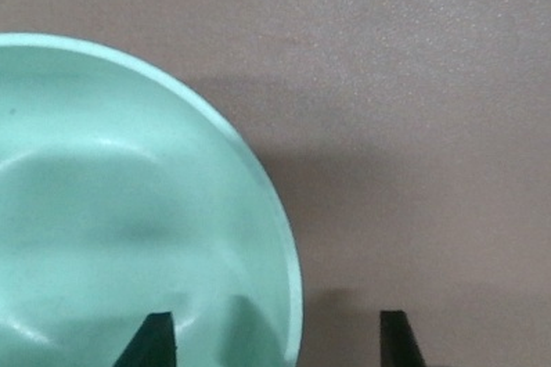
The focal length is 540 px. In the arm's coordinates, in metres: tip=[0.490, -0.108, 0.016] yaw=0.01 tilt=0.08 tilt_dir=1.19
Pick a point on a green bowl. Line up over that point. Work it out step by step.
Green bowl: pixel (44, 223)
Where the gripper would land: (276, 335)
Error right in the picture ≈ -0.076 m
Error up in the picture ≈ 0.033 m
Picture right, in the arm's axes = (cos(yaw), sin(yaw)) = (cos(0.01), sin(0.01)) = (1.000, 0.010)
Picture up, in the arm's axes = (-sin(yaw), cos(yaw)) = (-0.010, 1.000)
Move = error right · picture right + error up · picture up = -0.076 · (1.000, 0.010) + 0.033 · (-0.010, 1.000) = (-0.076, 0.032) m
New position = tip + move = (0.490, -0.108) + (-0.076, 0.032) = (0.414, -0.076) m
Distance to move = √((-0.076)² + 0.032²) = 0.082 m
Lined up already (within 0.02 m)? 0.082 ≥ 0.02, so no
